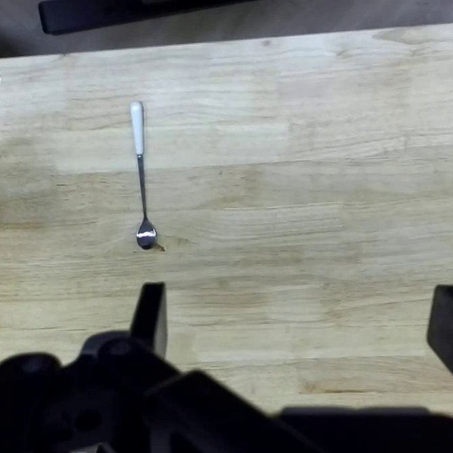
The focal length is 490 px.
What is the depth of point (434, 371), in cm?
63.4
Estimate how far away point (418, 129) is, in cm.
56.6
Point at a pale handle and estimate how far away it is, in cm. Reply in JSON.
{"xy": [136, 109], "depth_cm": 57.3}
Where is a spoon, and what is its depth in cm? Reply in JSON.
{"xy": [145, 236], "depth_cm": 60.5}
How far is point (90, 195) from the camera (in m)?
0.60
